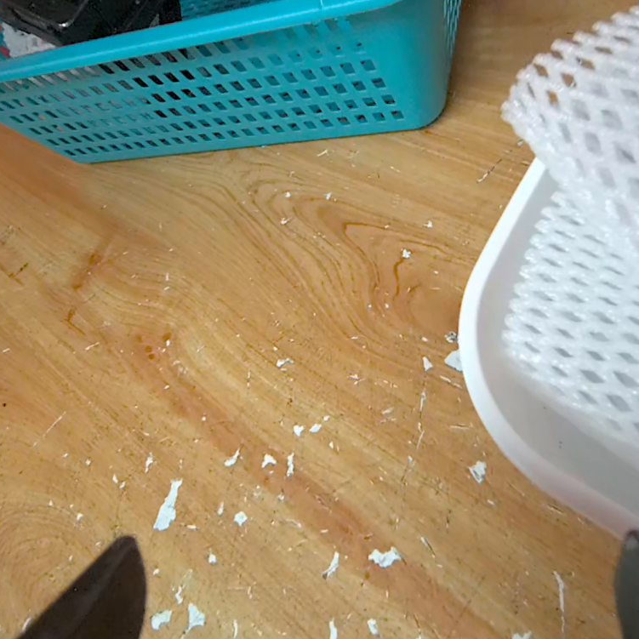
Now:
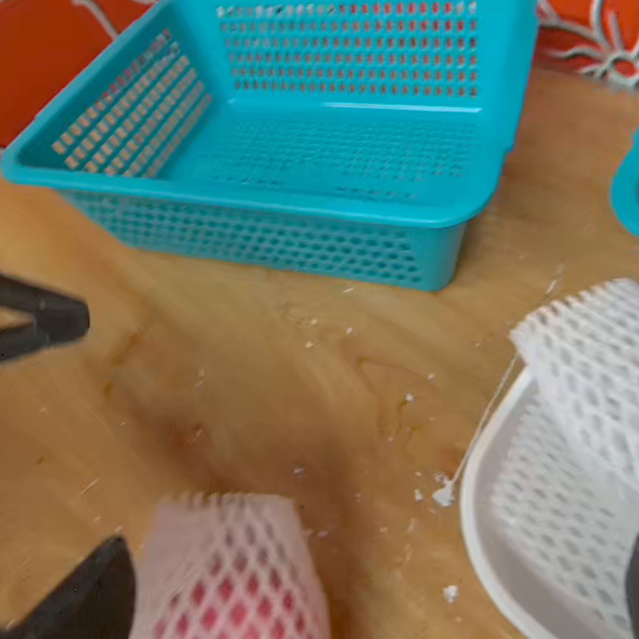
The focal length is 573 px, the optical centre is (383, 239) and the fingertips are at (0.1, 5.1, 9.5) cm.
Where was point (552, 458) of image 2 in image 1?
[583, 267]
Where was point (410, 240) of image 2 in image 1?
[370, 51]
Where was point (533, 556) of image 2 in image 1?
[571, 402]
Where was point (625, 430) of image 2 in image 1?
out of view
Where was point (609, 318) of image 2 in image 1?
out of view
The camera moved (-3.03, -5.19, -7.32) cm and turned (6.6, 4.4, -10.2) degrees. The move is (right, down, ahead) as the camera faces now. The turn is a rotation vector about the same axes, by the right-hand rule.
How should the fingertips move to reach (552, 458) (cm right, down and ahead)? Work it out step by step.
In image 1: (583, 267)
Lens distortion: small, but non-square pixels can throw off triangulation
Estimated depth ≈ 25.5 cm
Right of the camera ≈ 7.6 cm
Down from the camera ≈ 9.1 cm
From the fingertips = (right, down, depth) - fingertips = (7.6, 9.1, 25.5) - (0.1, 5.1, 9.5) = (7.5, 4.0, 16.0) cm
Would the fingertips close on that exact spot? no
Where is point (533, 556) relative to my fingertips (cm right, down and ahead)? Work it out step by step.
In image 1: (571, 402)
Lens distortion: small, but non-square pixels can throw off triangulation
Estimated depth ≈ 23.9 cm
Right of the camera ≈ 6.3 cm
Down from the camera ≈ 12.4 cm
From the fingertips = (right, down, depth) - fingertips = (6.3, 12.4, 23.9) - (0.1, 5.1, 9.5) = (6.2, 7.3, 14.4) cm
Would the fingertips close on that exact spot? no
